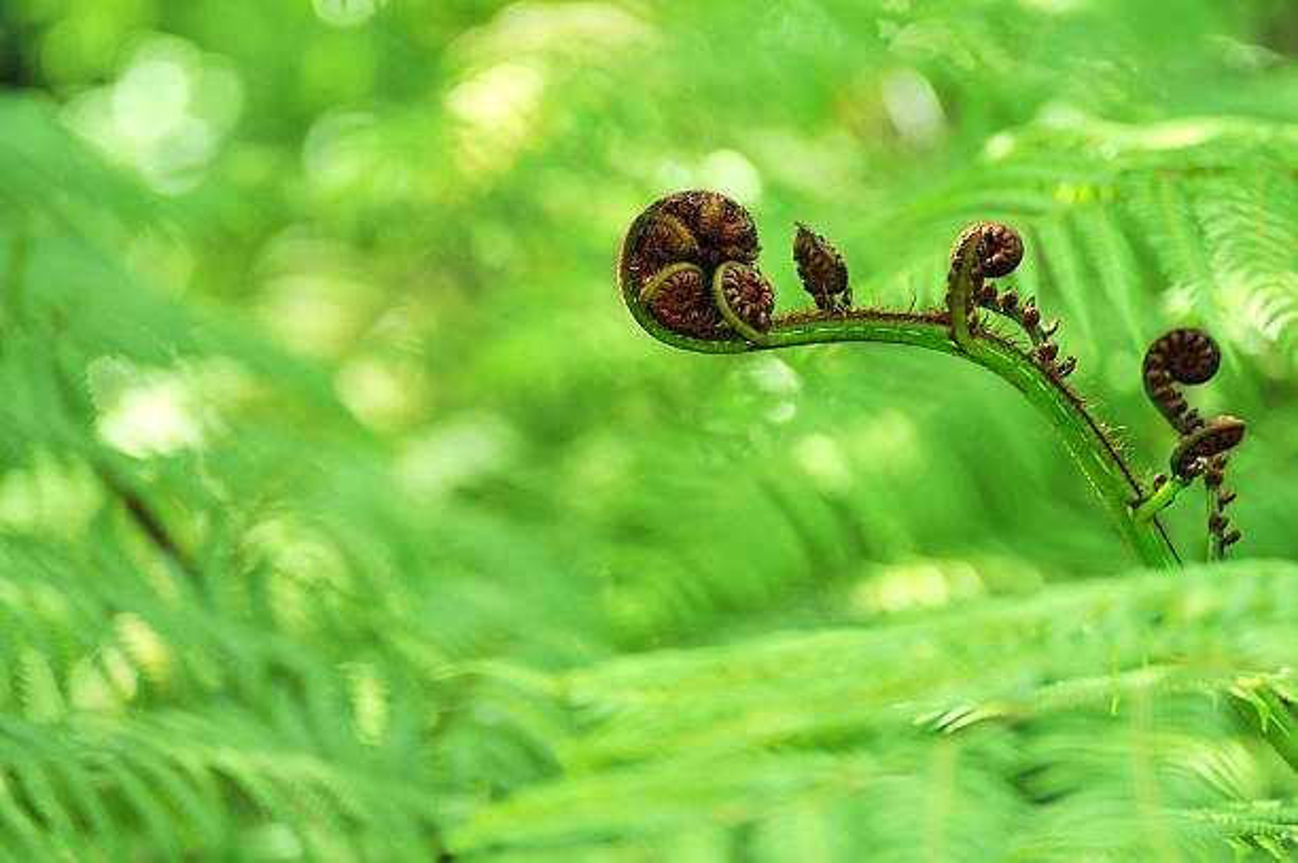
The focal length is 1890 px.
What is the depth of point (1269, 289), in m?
0.643
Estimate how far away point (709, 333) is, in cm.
52.0
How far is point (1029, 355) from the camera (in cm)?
51.4
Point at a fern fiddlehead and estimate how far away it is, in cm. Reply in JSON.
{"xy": [749, 323], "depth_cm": 51.5}
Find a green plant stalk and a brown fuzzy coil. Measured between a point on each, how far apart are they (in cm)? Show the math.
Green plant stalk: pixel (976, 353), depth ≈ 51.1 cm
Brown fuzzy coil: pixel (694, 247), depth ≈ 52.8 cm
Gap in the image plane ≈ 8.2 cm
Depth gap = 52.8 - 51.1 = 1.7 cm
Distance = √(gap in the image plane² + depth gap²) = √(8.2² + 1.7²) = 8.4 cm
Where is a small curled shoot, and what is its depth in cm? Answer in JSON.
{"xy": [1193, 427], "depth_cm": 53.2}
